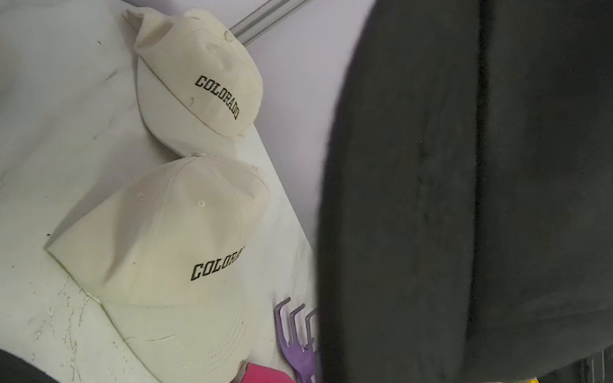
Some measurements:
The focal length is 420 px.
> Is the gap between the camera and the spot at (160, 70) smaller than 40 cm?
no
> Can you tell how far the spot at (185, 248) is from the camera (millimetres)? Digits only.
383
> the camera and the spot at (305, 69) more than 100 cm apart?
no
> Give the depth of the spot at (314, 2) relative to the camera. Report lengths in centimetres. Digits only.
77.9
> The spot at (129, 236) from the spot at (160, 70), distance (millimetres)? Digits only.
242
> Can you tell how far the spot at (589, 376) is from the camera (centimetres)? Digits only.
29.6
